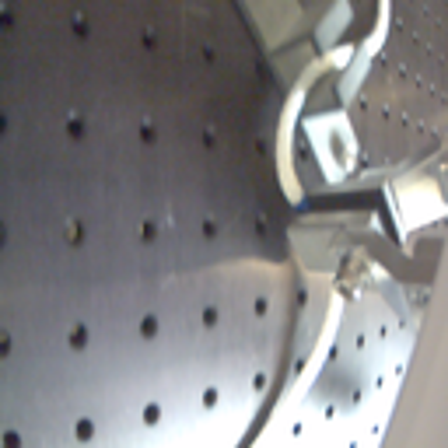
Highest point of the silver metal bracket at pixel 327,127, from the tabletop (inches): 1
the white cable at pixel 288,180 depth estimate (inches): 6
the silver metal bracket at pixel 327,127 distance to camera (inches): 7
